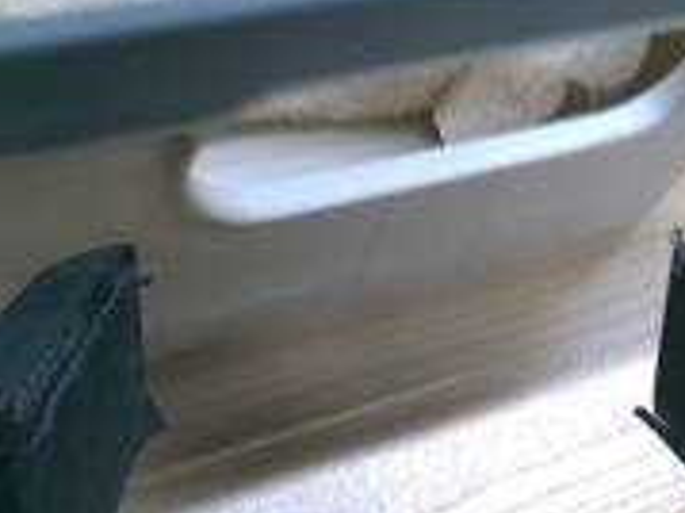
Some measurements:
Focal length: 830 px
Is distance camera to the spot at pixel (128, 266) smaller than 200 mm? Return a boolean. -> True
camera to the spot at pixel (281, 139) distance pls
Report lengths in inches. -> Around 7.3 in.
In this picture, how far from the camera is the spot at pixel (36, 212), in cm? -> About 10.1 cm from the camera.
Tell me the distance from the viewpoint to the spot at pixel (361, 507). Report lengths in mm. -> The camera is 151 mm from the spot at pixel (361, 507).
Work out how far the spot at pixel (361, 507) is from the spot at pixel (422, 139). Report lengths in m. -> Straight line: 0.084 m.
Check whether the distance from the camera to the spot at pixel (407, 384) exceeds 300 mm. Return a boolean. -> False
